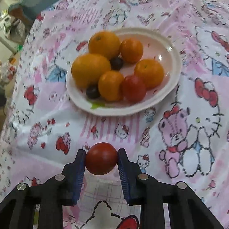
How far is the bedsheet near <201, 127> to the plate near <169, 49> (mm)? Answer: ~130mm
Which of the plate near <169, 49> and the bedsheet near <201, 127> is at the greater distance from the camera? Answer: The plate
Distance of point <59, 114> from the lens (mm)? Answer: ~205mm
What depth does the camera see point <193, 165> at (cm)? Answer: ~13cm
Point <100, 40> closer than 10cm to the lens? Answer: No
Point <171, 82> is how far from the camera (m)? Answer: ~0.16m
